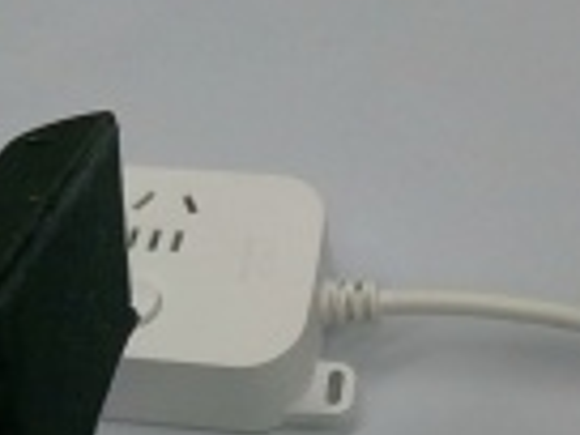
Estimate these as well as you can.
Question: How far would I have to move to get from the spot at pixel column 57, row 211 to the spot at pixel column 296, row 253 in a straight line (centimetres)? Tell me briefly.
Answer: Estimated: 16.1 centimeters.

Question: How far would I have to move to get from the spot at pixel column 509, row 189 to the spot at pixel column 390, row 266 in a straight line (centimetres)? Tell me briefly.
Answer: Estimated: 5.2 centimeters.

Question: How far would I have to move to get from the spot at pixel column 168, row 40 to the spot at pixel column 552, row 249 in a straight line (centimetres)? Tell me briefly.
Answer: Estimated: 17.9 centimeters.

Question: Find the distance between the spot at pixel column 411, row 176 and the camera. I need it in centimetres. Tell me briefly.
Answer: About 31.1 centimeters.

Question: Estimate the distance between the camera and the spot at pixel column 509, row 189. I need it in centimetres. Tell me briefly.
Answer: Estimated at 30.3 centimeters.

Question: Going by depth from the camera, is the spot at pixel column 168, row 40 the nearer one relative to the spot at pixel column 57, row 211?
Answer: nope

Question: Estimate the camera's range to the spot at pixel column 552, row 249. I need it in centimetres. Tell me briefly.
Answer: Somewhere near 28.3 centimeters.

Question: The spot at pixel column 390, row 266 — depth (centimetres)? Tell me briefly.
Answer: About 28.4 centimeters from the camera.

